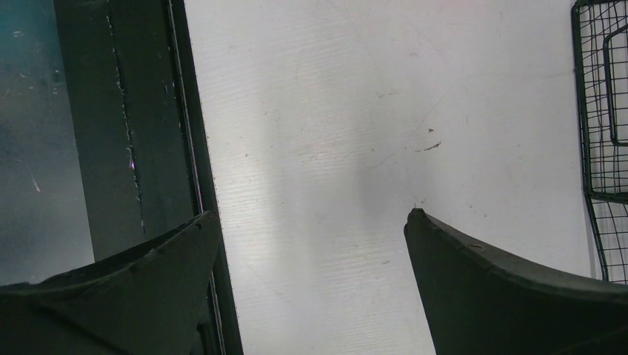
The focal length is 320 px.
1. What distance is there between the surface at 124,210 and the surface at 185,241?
0.302 metres
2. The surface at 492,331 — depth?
0.078 metres
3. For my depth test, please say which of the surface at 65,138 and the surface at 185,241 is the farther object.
the surface at 65,138
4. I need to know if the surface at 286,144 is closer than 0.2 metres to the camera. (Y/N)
N
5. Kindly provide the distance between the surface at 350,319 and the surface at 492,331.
0.280 metres
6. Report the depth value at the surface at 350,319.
0.336 metres
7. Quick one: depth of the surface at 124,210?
0.359 metres
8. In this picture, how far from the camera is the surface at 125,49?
0.351 metres
